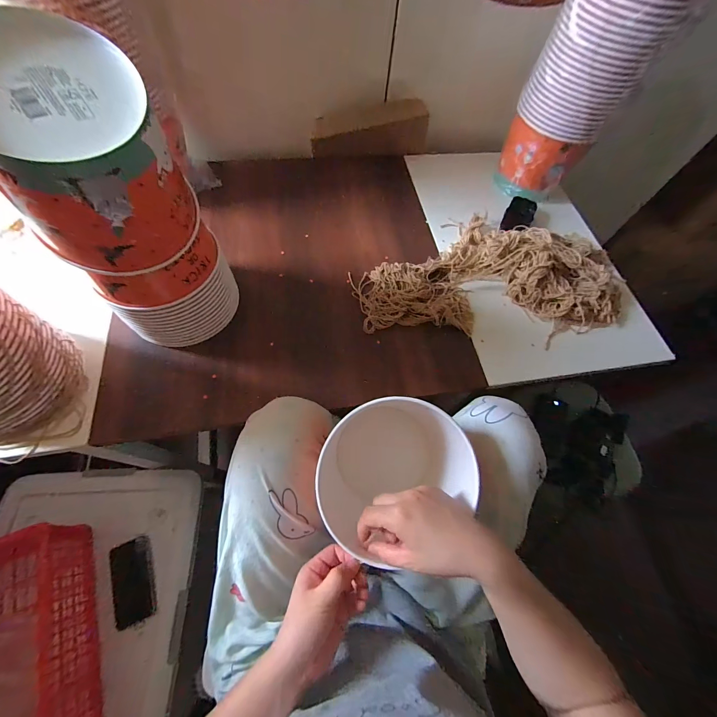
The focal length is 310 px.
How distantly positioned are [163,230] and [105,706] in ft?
2.891

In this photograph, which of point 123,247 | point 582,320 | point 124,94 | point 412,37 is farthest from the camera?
point 412,37

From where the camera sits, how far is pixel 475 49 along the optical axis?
69.3cm

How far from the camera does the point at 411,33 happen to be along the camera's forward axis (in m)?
0.707

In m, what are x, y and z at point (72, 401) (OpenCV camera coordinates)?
(-0.387, 0.058, 0.422)

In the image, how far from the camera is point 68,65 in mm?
244

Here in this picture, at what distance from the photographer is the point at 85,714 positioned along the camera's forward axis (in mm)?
577

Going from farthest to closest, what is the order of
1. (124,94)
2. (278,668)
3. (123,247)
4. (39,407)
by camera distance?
(39,407) > (123,247) > (278,668) > (124,94)

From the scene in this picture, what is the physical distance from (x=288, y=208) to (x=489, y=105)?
55.4 centimetres

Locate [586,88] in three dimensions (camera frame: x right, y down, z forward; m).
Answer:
(0.349, -0.413, 0.478)

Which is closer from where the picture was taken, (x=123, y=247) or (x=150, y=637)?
(x=123, y=247)

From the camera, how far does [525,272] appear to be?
0.528m

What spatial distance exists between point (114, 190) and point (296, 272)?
30.7 centimetres

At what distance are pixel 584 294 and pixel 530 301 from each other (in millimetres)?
88

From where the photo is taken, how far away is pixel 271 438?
0.329 m

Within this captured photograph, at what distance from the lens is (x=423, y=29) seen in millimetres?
700

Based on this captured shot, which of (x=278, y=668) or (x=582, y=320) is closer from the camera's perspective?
(x=278, y=668)

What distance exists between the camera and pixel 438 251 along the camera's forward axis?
596 mm

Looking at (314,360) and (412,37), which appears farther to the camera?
(412,37)

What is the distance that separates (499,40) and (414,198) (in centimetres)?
38.3

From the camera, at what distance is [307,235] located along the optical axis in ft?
1.960

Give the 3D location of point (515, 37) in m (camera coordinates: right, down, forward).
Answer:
(0.327, -0.669, 0.650)

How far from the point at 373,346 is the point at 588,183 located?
0.593m
